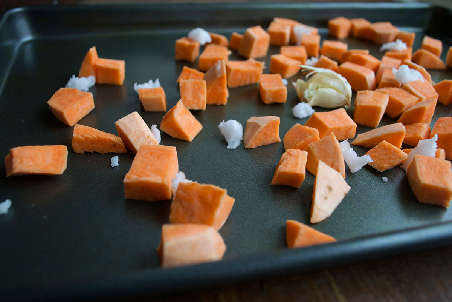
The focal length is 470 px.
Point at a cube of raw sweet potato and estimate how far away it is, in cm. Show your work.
Position in the image: (200, 204)
Opposite edges: (171, 203), (233, 205)
Size in pixels = √((233 − 171)² + (205 − 203)²) = 62 px
Actual size ≈ 3.0 cm
Depth = focal length × actual size / size in pixels = 470 × 3.0 / 62 = 22.7 cm
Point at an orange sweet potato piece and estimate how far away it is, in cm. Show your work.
Position in the image: (190, 245)
Opposite edges: (158, 247), (224, 243)
Size in pixels = √((224 − 158)² + (247 − 243)²) = 66 px
Actual size ≈ 2.9 cm
Depth = focal length × actual size / size in pixels = 470 × 2.9 / 66 = 20.7 cm
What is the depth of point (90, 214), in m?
0.237
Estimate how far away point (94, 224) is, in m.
0.232
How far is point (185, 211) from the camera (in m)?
0.229
